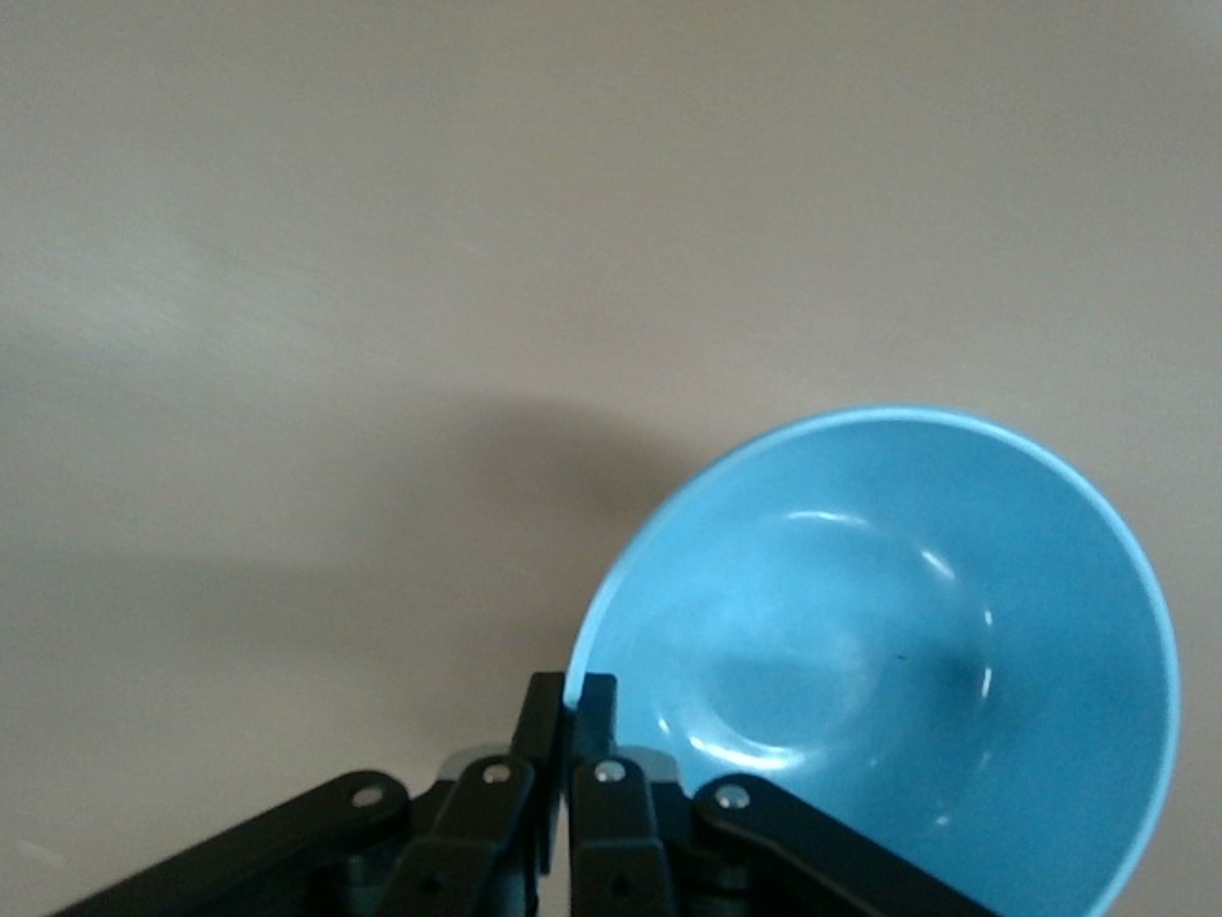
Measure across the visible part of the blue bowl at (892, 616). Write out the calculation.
Real size ≈ 12.1 cm
Edges: (642, 530), (1174, 737)
Size in pixels = sqrt((1174 - 642)^2 + (737 - 530)^2) = 571 px
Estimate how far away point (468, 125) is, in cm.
25.1
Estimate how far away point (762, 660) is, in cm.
19.1
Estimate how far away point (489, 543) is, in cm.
26.4
